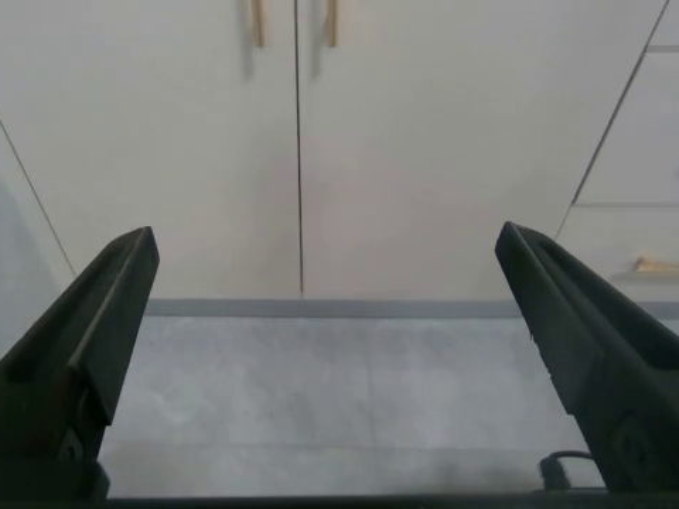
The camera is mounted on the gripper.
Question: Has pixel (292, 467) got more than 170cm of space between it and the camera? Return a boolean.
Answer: false

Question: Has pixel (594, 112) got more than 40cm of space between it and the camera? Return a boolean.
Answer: true

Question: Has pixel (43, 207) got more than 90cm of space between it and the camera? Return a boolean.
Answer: false

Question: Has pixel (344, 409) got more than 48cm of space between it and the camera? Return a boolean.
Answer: true

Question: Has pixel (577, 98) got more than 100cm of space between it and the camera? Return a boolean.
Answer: false

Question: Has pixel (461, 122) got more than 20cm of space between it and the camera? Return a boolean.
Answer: true

